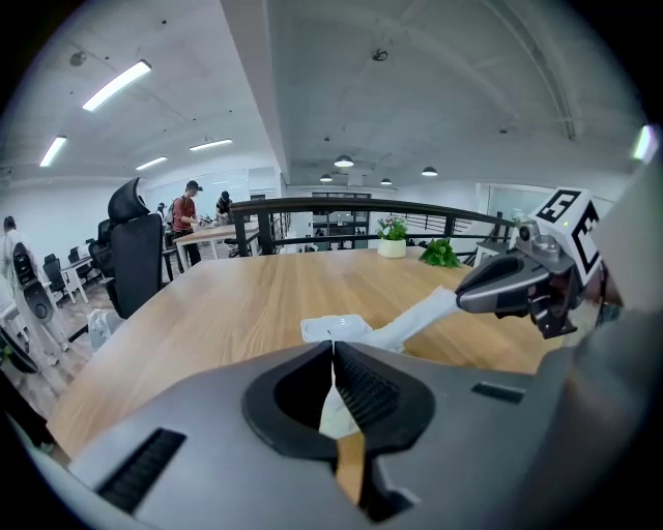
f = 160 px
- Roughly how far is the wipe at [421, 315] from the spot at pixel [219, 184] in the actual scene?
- approximately 586.9 cm
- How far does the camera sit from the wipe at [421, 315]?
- approximately 16.0 cm
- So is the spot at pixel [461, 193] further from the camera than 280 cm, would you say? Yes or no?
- yes
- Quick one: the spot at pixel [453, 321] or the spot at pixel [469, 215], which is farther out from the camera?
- the spot at pixel [469, 215]
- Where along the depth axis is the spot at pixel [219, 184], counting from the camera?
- approximately 399.4 cm
